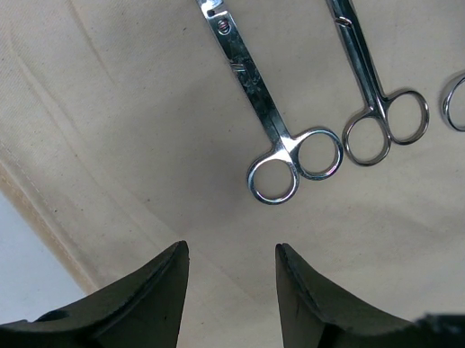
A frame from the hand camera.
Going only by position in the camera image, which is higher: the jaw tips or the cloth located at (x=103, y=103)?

The cloth located at (x=103, y=103).

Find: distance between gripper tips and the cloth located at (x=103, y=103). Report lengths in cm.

Roughly 8.7 centimeters.

